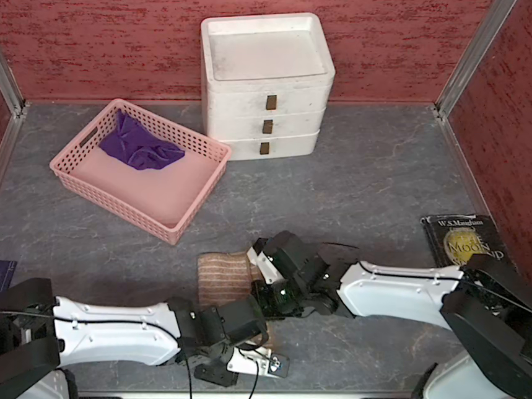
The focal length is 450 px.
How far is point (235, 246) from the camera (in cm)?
96.8
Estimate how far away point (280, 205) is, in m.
1.044
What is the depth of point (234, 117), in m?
1.006
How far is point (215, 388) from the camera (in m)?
0.791
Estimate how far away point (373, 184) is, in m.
1.072
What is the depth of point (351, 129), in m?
1.188
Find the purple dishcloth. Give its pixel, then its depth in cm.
(132, 144), 110.0 cm
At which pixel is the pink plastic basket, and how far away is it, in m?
(164, 201), 1.039 m
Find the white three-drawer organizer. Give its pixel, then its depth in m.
(263, 108), 0.977 m
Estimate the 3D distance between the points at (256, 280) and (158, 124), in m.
0.477
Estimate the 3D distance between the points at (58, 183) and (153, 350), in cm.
59.0
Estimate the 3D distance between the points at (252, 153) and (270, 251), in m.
0.388
